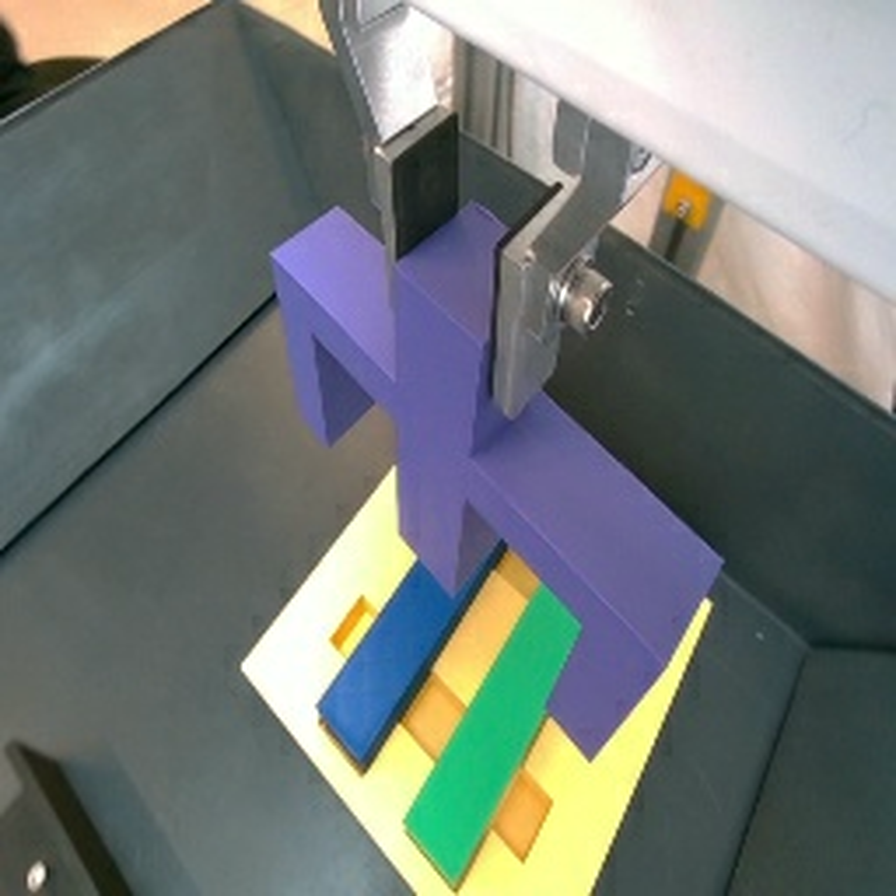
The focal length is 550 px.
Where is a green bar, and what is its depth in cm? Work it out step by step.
Location: (456, 806)
Endpoints: (464, 718), (525, 751)
Span in pixels = sqrt((525 - 464)^2 + (751 - 718)^2) = 69 px
Physical span: about 3.8 cm
Depth = focal length * physical span / span in pixels = 550 * 3.8 / 69 = 30.3 cm
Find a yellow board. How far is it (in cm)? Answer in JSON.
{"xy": [554, 827], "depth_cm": 31.9}
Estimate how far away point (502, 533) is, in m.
0.154
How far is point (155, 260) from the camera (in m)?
0.509
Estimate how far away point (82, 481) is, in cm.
47.8
